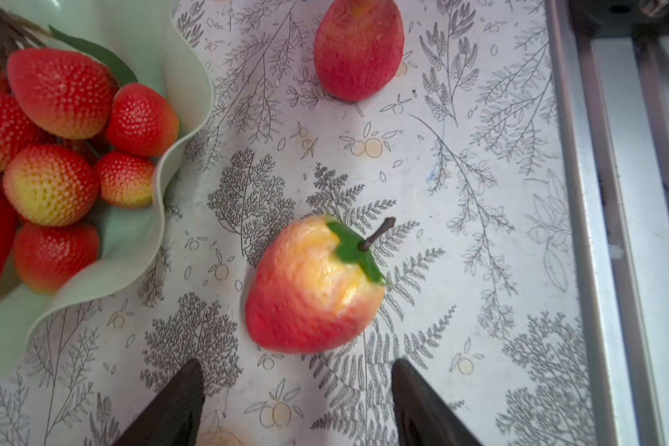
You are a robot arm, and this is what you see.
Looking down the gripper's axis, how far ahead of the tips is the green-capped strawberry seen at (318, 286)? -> 3.1 cm
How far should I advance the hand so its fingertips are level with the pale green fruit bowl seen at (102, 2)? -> 13.9 cm
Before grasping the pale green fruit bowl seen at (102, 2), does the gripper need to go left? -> yes
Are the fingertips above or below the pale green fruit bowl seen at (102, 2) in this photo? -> below
